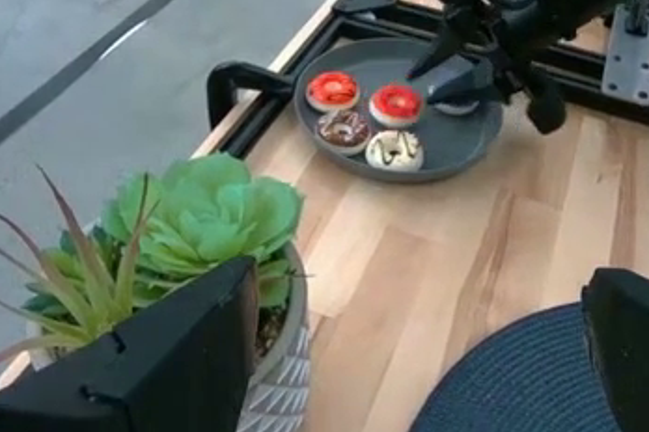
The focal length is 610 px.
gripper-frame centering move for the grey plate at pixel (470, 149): 7.8 centimeters to the right; 10.5 centimeters down
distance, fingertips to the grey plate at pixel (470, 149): 44.9 centimeters
